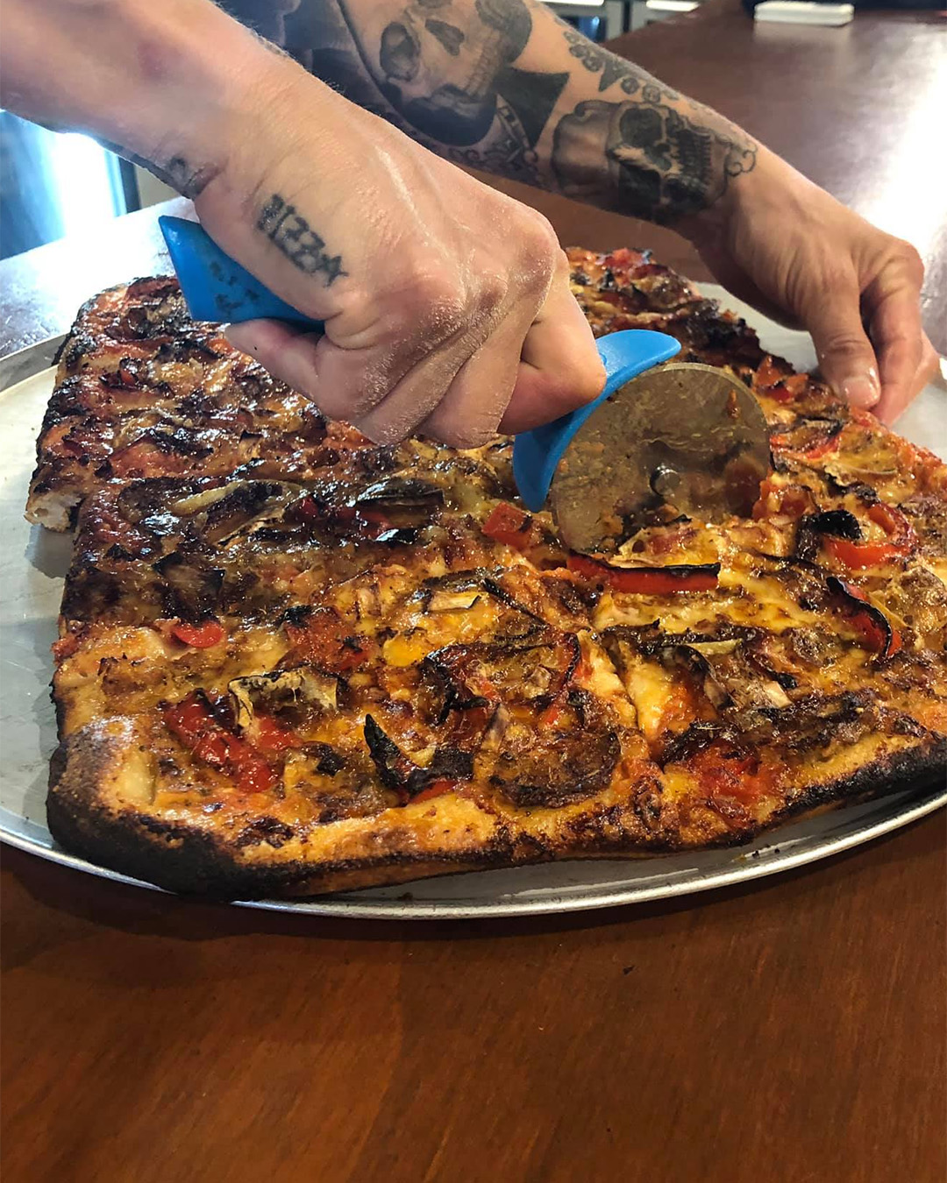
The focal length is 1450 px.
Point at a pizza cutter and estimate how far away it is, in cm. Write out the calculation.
Position in the image: (585, 449)
Edge pixels: (178, 274), (755, 487)
Size in the image = sqrt((755 - 178)^2 + (487 - 274)^2) = 615 px
Actual size: about 22.2 cm
Depth = focal length * actual size / size in the image = 1450 * 22.2 / 615 = 52.3 cm
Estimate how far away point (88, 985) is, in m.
0.408
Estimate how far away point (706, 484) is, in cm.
54.5
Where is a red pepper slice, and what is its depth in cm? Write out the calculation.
Position in the image: (646, 577)
Edge pixels: (568, 568), (716, 581)
Size in the image = sqrt((716 - 568)^2 + (581 - 568)^2) = 149 px
Actual size: about 5.1 cm
Depth = focal length * actual size / size in the image = 1450 * 5.1 / 149 = 49.6 cm
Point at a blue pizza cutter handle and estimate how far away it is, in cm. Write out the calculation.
Position in the image: (253, 301)
Edge pixels: (175, 270), (594, 408)
Size in the image = sqrt((594 - 175)^2 + (408 - 270)^2) = 441 px
Actual size: about 12.8 cm
Depth = focal length * actual size / size in the image = 1450 * 12.8 / 441 = 42.1 cm
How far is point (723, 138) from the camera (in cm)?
68.4
